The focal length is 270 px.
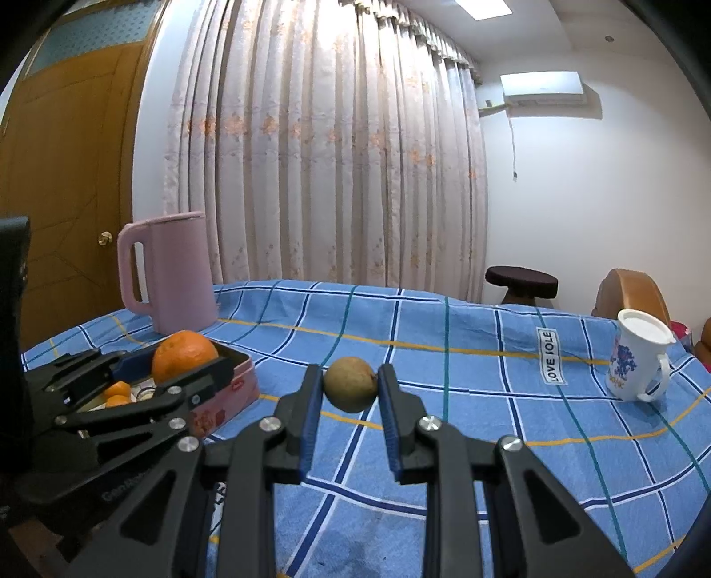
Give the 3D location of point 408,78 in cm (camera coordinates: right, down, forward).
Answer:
(41.4, -153.6, 134.3)

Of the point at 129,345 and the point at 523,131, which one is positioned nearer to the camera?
the point at 129,345

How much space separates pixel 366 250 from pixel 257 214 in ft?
2.087

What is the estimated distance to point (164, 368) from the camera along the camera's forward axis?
4.97 inches

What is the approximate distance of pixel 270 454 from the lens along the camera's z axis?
0.223 feet

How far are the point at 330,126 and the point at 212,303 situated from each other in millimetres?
1121

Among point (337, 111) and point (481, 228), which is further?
point (481, 228)

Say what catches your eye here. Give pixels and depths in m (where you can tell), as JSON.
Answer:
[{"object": "tin", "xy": [231, 391]}, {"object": "small brown-green fruit", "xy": [350, 390], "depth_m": 0.108}]

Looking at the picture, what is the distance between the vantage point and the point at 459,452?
6.2 centimetres

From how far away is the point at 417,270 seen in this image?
1.804 meters

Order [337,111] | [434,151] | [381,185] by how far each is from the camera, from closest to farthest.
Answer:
[337,111] → [381,185] → [434,151]

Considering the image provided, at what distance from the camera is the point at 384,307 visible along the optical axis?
41.3 cm

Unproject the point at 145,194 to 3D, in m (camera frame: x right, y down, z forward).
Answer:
(-0.806, -0.439, 0.794)

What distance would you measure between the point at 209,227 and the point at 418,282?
137.9 centimetres

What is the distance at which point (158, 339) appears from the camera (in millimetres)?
398

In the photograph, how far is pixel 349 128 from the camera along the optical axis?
1.212m

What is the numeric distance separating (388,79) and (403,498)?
1.875 meters

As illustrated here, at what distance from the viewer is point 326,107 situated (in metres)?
1.105
